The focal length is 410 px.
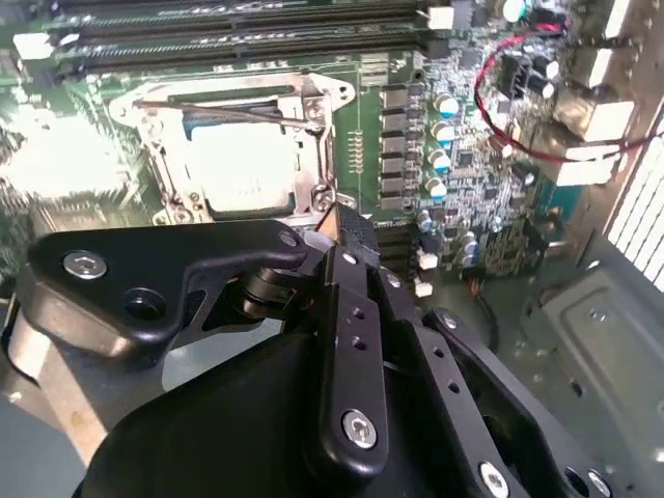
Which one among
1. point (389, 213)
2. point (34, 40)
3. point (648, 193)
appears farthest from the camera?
point (389, 213)

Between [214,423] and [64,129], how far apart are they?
0.169 m

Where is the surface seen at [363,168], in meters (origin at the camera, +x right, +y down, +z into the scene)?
(0.016, -0.038, 0.197)

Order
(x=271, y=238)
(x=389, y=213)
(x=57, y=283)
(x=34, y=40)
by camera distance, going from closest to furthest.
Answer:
(x=57, y=283) < (x=271, y=238) < (x=34, y=40) < (x=389, y=213)

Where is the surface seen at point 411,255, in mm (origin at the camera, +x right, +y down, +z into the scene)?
(43, 4, 221)

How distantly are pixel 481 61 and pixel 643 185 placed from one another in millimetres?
83

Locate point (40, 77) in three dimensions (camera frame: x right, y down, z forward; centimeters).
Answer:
(-10.4, -6.1, 14.5)

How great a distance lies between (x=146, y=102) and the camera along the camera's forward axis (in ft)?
0.548

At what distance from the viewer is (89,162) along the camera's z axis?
185mm

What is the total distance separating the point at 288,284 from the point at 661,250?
0.491 ft

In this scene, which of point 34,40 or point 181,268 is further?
point 34,40

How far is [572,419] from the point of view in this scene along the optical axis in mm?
175

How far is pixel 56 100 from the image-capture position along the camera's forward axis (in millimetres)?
167

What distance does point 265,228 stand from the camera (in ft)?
0.366

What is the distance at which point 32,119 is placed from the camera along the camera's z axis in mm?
171

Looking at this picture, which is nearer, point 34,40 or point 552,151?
point 34,40

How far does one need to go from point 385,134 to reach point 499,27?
0.061 m

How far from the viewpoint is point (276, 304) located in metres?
0.110

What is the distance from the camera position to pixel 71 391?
62mm

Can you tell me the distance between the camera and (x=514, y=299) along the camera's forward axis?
9.32 inches

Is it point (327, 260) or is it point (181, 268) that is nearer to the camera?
point (181, 268)

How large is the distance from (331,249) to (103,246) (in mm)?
64

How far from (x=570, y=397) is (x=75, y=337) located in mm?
191
